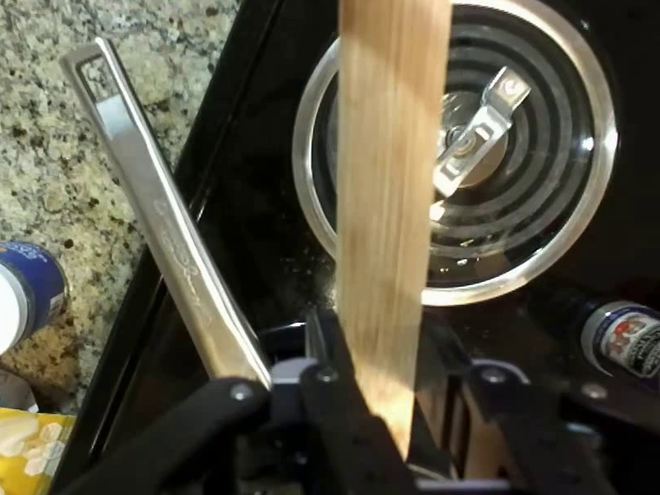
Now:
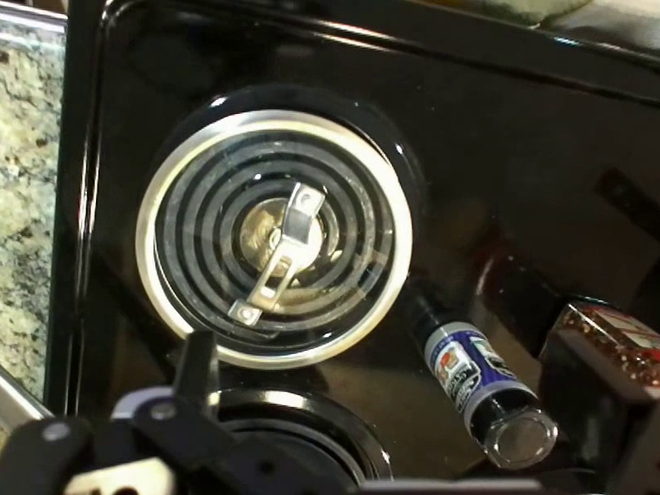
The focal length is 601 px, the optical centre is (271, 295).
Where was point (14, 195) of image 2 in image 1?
[165, 61]
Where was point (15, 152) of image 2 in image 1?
[181, 15]
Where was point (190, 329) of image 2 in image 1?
[326, 225]
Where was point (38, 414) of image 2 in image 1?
[176, 196]
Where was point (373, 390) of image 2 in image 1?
hidden
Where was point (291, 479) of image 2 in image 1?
on the gripper
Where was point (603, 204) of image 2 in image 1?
out of view
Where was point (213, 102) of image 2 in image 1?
out of view
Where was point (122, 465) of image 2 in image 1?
moved
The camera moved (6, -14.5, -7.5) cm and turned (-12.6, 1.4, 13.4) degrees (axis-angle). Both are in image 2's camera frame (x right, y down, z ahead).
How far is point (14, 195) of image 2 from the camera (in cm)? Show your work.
In image 1: (165, 61)
Lens distortion: small
With the camera's turn undone = (165, 61) rotated by (12.6, -1.4, -13.4) degrees = (62, -71)
Disparity in y = -71 - 195 = -266 px
Pixels from centre = -71 - 295 = -366 px
Depth = (focal length · move down - pixels from centre · move ahead) / disparity = (601 · (-14.5) - (-366) · (-7.5)) / (-266) = (-8714.5 - 2745) / (-266) = -11459.5 / (-266) = 43.1 cm
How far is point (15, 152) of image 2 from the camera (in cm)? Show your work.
In image 1: (181, 15)
Lens distortion: small
With the camera's turn undone = (181, 15) rotated by (12.6, -1.4, -13.4) degrees = (64, -132)
Disparity in y = -132 - 152 = -284 px
Pixels from centre = -132 - 295 = -427 px
Depth = (focal length · move down - pixels from centre · move ahead) / disparity = (601 · (-14.5) - (-427) · (-7.5)) / (-284) = (-8714.5 - 3202.5) / (-284) = -11917 / (-284) = 42.0 cm
